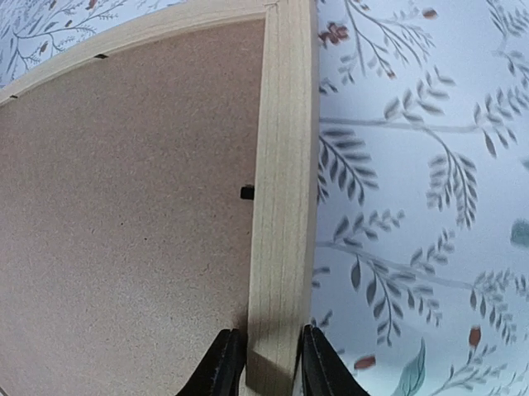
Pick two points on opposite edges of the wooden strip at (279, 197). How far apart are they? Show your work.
Physical span ≈ 2.1 cm
Edge pixels: (256, 196), (315, 199)
Span in the image = √((315 − 256)² + (199 − 196)²) = 59 px
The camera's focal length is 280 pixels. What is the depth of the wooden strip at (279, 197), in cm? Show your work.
Depth = focal length × physical span / span in the image = 280 × 2.1 / 59 = 10.0 cm
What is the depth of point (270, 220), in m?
0.100
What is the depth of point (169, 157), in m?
0.121
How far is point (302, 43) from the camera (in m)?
0.104
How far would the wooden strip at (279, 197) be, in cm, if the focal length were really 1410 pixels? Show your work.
Depth = focal length × physical span / span in the image = 1410 × 2.1 / 59 = 50.2 cm
